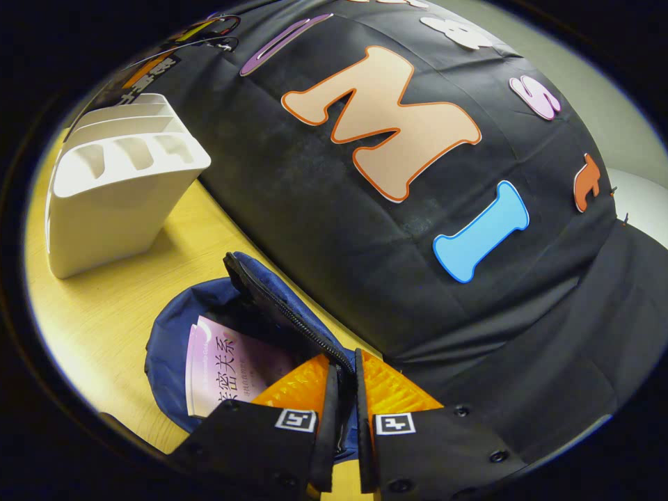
the point at x=275, y=236 observed depth - 0.533 metres
farther from viewpoint the point at x=406, y=349 vs the point at x=483, y=137 - The point at x=406, y=349
further back: the point at x=378, y=292 or the point at x=427, y=103 - The point at x=378, y=292
sensor-to-point at x=330, y=223 distance - 0.485 metres
viewer distance to the point at x=294, y=99 - 0.366 metres
